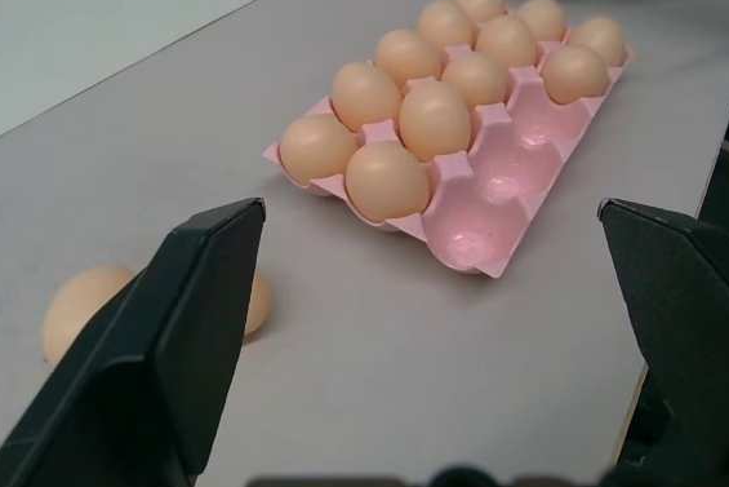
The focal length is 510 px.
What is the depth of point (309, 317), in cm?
22.7
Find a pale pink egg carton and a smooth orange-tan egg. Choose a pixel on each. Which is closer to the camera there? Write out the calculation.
Pale pink egg carton: pixel (492, 186), depth: about 27.7 cm
Smooth orange-tan egg: pixel (389, 182), depth: about 23.2 cm
Depths: 23.2 < 27.7
Answer: smooth orange-tan egg
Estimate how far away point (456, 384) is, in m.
0.207
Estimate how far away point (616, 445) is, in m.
0.192
